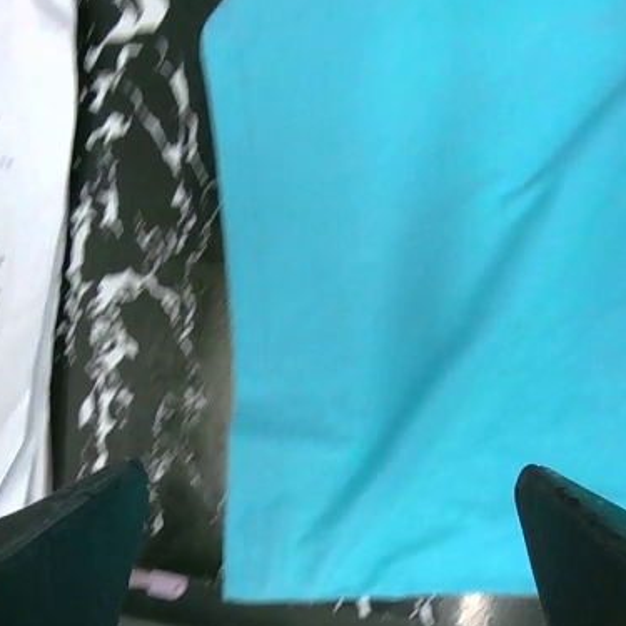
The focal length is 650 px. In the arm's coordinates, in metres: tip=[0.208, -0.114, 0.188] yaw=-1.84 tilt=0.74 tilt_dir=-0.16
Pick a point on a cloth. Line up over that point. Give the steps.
Cloth: pixel (558, 232)
Going straight down, the gripper lands at: (371, 393)
Offset right in the picture ≈ 0.086 m
Offset up in the picture ≈ 0.079 m
Picture right, in the arm's axes = (cos(yaw), sin(yaw)) = (cos(-1.84), sin(-1.84)) = (-0.266, -0.964)
Picture up, in the arm's axes = (-sin(yaw), cos(yaw)) = (0.964, -0.266)
Move = offset right * picture right + offset up * picture up = 0.086 * (-0.266, -0.964) + 0.079 * (0.964, -0.266) = (0.053, -0.104) m
Target = tip + move = (0.208, -0.114) + (0.053, -0.104) = (0.261, -0.218) m
Distance to move = sqrt(0.053^2 + (-0.104)^2) = 0.117 m
Lined up already (within 0.02 m)? 0.117 >= 0.02, so no
